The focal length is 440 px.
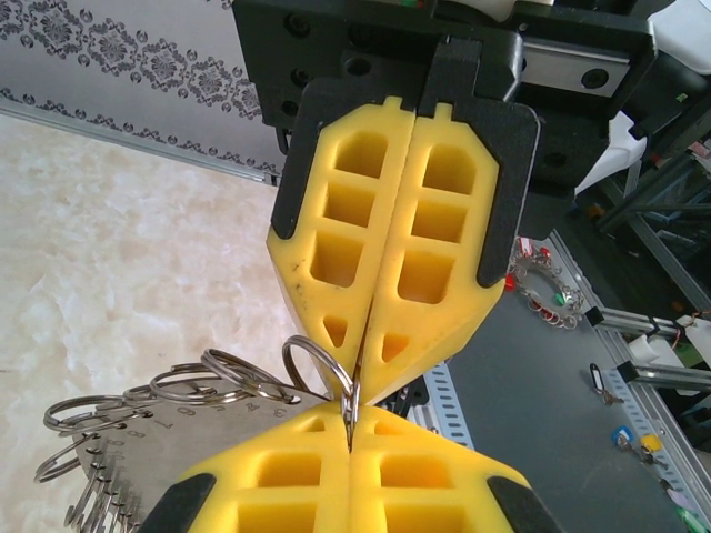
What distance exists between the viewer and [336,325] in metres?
0.092

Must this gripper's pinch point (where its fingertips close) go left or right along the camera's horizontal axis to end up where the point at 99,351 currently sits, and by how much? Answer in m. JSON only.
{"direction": "left", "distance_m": 0.216}

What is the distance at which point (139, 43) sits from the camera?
53.9 centimetres

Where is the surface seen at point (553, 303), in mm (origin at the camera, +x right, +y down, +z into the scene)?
(364, 59, 769)

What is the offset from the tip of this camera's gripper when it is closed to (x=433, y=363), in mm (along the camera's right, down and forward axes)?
(18, -14, 2)

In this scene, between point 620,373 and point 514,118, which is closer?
point 514,118

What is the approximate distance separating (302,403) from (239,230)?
46.1 cm

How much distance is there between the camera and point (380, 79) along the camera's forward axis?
99 mm

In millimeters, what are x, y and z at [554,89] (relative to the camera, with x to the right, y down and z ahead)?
(55, -48, 114)

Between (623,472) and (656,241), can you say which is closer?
(623,472)

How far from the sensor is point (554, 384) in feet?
2.075

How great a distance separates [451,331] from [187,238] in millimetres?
458

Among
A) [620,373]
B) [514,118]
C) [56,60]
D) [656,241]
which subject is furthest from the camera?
[656,241]

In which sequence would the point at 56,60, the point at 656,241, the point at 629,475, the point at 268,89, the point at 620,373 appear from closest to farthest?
the point at 268,89 < the point at 56,60 < the point at 629,475 < the point at 620,373 < the point at 656,241

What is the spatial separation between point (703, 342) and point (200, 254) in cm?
98.8

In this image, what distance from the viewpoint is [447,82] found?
0.094 metres

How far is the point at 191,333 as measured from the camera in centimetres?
42.5

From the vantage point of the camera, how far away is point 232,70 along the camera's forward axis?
582 mm

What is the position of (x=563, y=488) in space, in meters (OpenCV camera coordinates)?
(0.257, 0.260, 0.516)

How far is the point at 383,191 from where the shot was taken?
92 millimetres

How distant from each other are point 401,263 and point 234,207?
50.6 centimetres

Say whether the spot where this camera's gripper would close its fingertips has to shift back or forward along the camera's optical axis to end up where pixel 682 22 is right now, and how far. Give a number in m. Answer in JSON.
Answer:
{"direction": "forward", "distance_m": 0.160}

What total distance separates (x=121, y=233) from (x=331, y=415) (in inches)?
17.63

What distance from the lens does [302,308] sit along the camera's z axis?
0.300 ft

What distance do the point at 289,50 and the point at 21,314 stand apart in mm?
374

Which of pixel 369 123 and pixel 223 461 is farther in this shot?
pixel 369 123

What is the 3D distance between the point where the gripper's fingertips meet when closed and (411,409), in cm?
41.6
